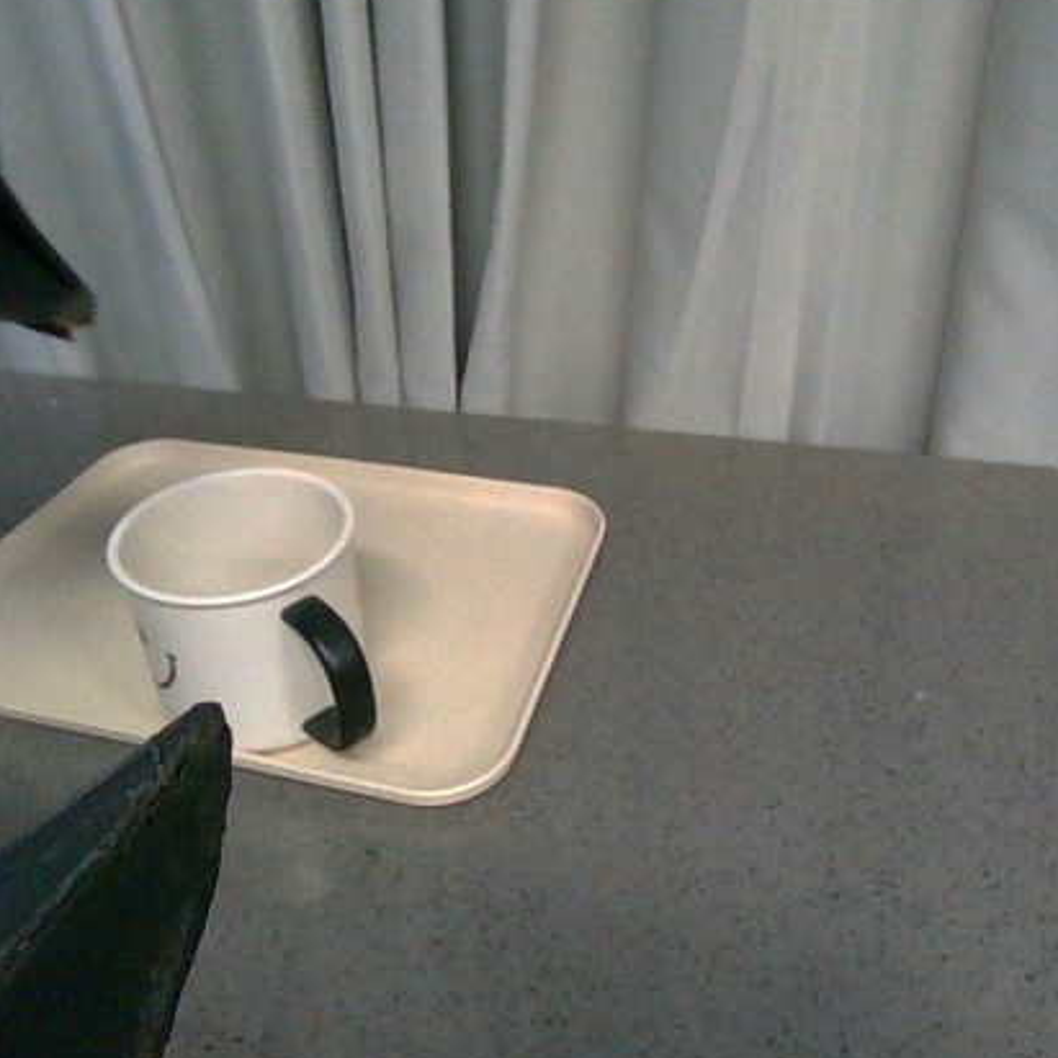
The real-world length of the mug comes to approximately 11.8cm.
Measured across, the mug comes to 8.4cm.
The mug is at a depth of 45.1cm.
